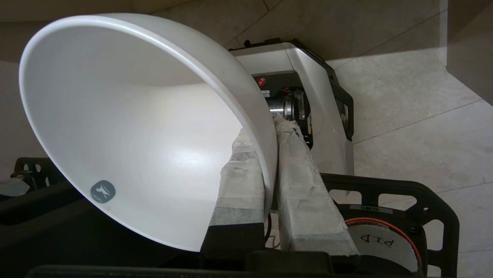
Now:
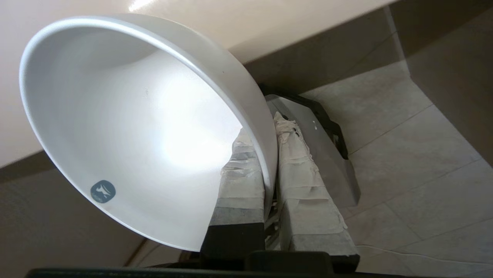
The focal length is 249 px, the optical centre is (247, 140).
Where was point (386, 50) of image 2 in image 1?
[426, 33]
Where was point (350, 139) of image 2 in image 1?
[358, 126]
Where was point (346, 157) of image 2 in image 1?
[350, 139]
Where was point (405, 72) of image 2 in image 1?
[441, 61]
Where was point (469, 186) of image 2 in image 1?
[470, 210]
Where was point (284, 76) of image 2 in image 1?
[307, 38]
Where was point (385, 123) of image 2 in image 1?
[401, 117]
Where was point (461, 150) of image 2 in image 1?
[475, 167]
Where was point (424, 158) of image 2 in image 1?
[431, 166]
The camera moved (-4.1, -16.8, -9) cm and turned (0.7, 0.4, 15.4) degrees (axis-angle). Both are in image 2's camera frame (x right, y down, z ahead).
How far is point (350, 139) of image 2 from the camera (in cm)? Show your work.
In image 1: (358, 126)
Lens distortion: small
Corrected for the turn = (358, 126) rotated by (-0.7, -0.4, -15.4) degrees = (349, 100)
Parallax in y = 100 - 139 = -39 px
Pixels from centre = 100 - 140 = -40 px
Depth = (focal length · move down - pixels from centre · move ahead) / parallax = (249 · (-16.8) - (-40) · (-9)) / (-39) = (-4183.2 - 360) / (-39) = -4543.2 / (-39) = 116.5 cm
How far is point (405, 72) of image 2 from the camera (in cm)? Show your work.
In image 1: (441, 61)
Lens distortion: small
Corrected for the turn = (441, 61) rotated by (-0.7, -0.4, -15.4) degrees = (410, 17)
Parallax in y = 17 - 72 = -55 px
Pixels from centre = 17 - 140 = -123 px
Depth = (focal length · move down - pixels from centre · move ahead) / parallax = (249 · (-16.8) - (-123) · (-9)) / (-55) = (-4183.2 - 1107) / (-55) = -5290.2 / (-55) = 96.2 cm
